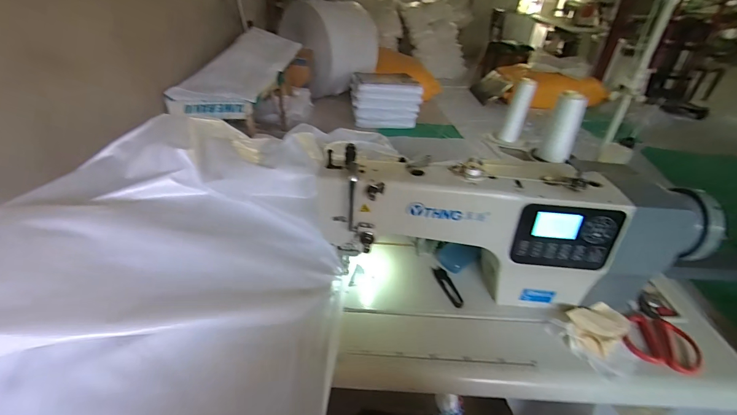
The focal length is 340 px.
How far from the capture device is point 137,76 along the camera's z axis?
2003mm

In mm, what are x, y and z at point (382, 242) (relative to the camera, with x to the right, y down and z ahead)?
(30, 76, 741)

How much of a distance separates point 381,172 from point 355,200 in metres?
0.06

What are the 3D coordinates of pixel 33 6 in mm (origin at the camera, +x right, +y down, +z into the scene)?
(-1548, -929, 1589)

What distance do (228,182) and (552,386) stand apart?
666mm

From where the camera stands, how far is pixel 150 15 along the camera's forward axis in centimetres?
202.5

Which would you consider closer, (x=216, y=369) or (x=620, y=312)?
(x=216, y=369)

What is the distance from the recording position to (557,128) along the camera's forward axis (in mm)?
849

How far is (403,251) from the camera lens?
727mm

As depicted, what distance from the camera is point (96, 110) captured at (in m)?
1.89

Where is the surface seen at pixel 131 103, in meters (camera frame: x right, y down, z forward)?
(-1.388, -0.609, 2.012)

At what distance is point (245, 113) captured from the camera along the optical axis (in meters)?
2.16

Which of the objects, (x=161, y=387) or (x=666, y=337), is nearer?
(x=161, y=387)

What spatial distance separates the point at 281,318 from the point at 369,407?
72.3 cm

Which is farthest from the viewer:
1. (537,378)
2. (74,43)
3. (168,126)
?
(74,43)

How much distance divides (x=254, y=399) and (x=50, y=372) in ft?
0.84

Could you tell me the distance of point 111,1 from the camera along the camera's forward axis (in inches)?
70.23

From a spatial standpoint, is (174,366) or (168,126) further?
(168,126)

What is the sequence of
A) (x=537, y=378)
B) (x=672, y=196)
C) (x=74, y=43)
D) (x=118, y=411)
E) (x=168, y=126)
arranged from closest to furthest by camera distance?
(x=118, y=411), (x=537, y=378), (x=672, y=196), (x=168, y=126), (x=74, y=43)

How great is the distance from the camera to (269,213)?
0.70 metres

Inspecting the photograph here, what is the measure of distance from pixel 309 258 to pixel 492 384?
0.37 metres

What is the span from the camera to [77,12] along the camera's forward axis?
5.629 ft

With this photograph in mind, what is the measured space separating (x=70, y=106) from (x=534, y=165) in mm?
2260
